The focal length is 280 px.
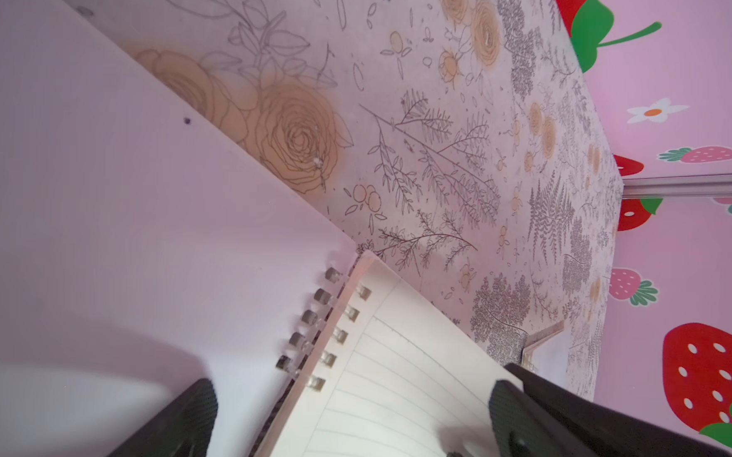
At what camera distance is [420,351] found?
0.158 m

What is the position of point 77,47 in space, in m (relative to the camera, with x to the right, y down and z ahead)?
(-0.072, -0.043, 0.068)

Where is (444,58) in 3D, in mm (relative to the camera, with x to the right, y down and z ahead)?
(46, -93, 166)

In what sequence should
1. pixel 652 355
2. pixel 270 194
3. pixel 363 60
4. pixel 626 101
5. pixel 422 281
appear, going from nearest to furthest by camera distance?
pixel 270 194, pixel 363 60, pixel 422 281, pixel 626 101, pixel 652 355

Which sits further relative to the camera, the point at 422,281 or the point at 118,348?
the point at 422,281

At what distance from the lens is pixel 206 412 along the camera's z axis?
8.8cm

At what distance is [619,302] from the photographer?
23.42 inches

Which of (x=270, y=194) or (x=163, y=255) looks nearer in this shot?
(x=163, y=255)

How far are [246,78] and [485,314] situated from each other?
0.710 ft

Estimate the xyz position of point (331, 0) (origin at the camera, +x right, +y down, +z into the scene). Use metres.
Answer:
(-0.015, -0.088, 0.115)

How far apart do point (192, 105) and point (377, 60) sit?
3.37 inches

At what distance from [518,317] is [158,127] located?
29.4 centimetres

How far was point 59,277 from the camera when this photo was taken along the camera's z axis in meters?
0.068

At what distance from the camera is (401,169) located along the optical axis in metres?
0.149

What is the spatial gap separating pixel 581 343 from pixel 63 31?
586 mm

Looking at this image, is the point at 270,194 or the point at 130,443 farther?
the point at 270,194

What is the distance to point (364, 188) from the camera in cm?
13.3

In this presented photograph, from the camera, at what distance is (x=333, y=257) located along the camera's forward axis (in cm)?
12.3

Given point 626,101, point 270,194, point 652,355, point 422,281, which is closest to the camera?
point 270,194

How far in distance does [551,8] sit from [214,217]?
0.340 metres

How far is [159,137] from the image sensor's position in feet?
0.262

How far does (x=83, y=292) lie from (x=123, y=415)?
3.5 centimetres

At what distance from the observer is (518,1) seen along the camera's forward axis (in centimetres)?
22.1
